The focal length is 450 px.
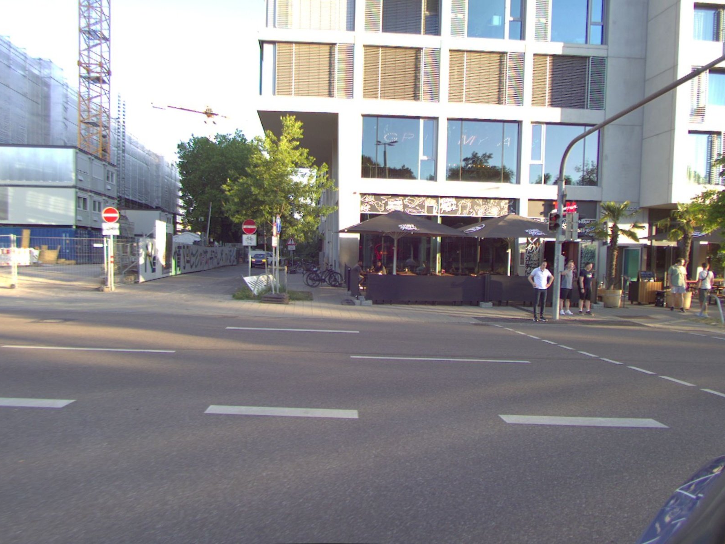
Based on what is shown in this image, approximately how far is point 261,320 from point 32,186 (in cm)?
3015

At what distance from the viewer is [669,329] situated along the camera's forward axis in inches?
504

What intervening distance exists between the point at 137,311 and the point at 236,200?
623cm

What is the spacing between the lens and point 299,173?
54.4 ft

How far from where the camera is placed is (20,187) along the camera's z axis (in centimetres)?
3122

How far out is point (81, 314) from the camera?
11.6 meters

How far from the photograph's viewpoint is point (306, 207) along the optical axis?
18.8 meters

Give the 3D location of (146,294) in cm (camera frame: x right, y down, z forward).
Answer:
(-815, 83, 1644)

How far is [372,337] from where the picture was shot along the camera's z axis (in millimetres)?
9453

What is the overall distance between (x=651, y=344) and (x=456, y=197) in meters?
13.7

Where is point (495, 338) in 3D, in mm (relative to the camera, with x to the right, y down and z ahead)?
(2855, 1380, 10004)

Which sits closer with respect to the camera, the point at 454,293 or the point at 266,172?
the point at 454,293

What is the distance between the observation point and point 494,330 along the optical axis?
37.2ft

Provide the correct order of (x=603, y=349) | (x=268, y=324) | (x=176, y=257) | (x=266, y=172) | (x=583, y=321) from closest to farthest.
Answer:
(x=603, y=349)
(x=268, y=324)
(x=583, y=321)
(x=266, y=172)
(x=176, y=257)

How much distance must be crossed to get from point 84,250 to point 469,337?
33659 millimetres

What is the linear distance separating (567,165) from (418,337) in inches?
325

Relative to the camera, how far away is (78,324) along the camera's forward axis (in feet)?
32.1

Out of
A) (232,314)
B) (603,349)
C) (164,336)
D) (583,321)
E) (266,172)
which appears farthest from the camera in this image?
(266,172)

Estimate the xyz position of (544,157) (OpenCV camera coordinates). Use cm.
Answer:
(904, -545, 2307)

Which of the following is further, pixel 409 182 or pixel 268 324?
pixel 409 182

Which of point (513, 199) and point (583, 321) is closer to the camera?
point (583, 321)

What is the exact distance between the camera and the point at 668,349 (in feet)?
30.7

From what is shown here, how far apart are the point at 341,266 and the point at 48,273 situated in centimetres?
1406
